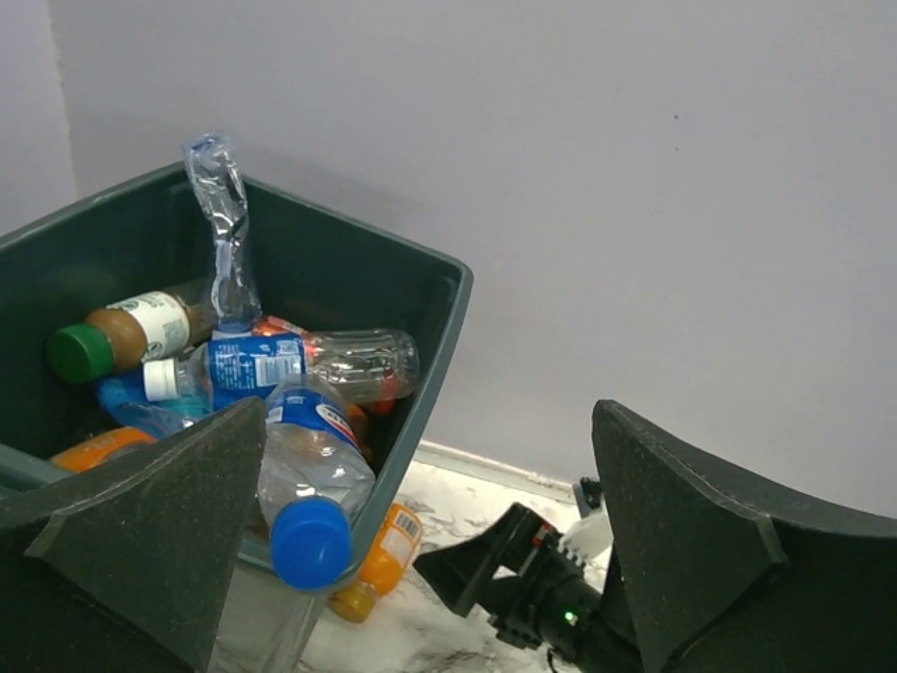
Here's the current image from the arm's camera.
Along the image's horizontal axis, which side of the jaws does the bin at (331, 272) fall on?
left
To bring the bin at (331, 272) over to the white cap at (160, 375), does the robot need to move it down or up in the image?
down
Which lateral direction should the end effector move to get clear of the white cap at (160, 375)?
right
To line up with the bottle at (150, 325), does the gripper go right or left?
left
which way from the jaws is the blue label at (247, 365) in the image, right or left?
left
